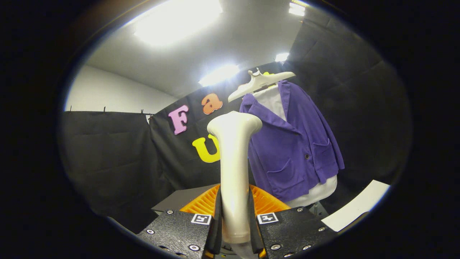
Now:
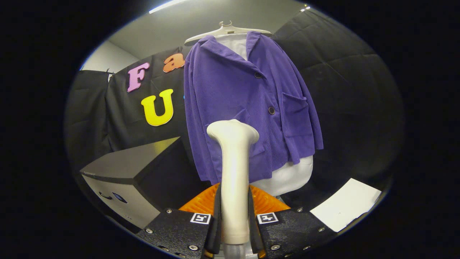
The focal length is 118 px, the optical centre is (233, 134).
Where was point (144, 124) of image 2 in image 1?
[199, 162]
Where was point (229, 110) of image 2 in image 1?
[281, 161]
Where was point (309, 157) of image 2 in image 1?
[334, 176]
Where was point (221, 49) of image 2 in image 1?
[266, 115]
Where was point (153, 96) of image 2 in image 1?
[203, 138]
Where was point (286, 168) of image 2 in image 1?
[317, 186]
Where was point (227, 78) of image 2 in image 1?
[276, 140]
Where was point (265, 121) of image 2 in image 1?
[303, 164]
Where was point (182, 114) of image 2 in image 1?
hidden
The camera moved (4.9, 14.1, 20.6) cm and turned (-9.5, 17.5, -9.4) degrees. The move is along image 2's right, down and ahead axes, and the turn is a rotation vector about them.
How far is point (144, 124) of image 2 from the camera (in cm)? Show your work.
Same point in image 1: (199, 162)
Lens distortion: too large to triangulate
Estimated depth ≈ 75.2 cm
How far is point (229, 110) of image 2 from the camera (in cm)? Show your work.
Same point in image 1: (281, 161)
Lens distortion: too large to triangulate
Estimated depth ≈ 30.7 cm
